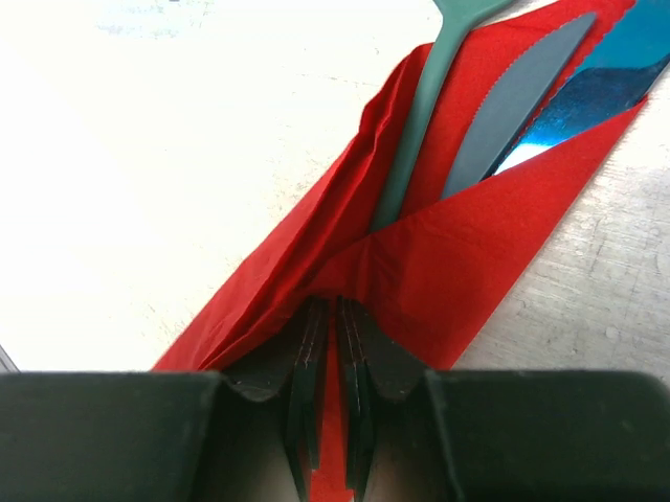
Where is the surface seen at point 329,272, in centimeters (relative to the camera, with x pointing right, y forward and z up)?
(-0.1, 14.3, -0.8)

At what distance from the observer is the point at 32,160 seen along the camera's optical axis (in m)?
0.332

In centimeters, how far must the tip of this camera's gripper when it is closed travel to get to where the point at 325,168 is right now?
5.0

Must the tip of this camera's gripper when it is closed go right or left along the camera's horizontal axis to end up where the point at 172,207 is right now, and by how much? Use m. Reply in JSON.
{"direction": "left", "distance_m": 0.083}

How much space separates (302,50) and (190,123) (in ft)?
0.250

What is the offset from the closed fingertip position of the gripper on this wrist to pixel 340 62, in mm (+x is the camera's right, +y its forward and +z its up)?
(6, 1, 87)

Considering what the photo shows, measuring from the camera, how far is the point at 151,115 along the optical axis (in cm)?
22.5

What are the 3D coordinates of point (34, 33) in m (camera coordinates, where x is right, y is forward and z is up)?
(-0.227, 0.310, 0.164)

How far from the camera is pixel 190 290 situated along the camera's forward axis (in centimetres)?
21.7

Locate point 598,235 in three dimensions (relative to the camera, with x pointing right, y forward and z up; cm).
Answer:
(7.0, 10.7, 0.4)

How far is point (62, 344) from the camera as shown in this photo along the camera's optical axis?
328 mm

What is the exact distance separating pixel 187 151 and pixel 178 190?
22 millimetres

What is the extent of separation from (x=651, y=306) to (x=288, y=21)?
15.6cm

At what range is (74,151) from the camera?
286 millimetres

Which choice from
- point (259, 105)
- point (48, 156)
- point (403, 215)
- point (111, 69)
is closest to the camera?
point (403, 215)

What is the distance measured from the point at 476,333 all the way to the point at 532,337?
1.5cm

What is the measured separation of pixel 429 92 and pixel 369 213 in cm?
4.3

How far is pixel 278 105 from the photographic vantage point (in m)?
0.169

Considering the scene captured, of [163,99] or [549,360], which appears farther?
[163,99]

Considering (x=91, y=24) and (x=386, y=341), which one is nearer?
(x=386, y=341)

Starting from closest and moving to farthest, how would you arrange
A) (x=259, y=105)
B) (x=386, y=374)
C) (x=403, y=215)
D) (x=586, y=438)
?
(x=586, y=438) < (x=386, y=374) < (x=403, y=215) < (x=259, y=105)

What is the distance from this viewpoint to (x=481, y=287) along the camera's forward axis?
0.402 ft

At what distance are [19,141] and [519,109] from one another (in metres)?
0.398

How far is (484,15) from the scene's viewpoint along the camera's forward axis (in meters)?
0.116

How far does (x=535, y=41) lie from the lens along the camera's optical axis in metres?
0.110

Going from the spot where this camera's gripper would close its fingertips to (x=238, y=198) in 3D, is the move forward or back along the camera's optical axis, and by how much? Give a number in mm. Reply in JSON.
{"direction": "forward", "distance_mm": 39}

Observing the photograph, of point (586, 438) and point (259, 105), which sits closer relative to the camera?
point (586, 438)
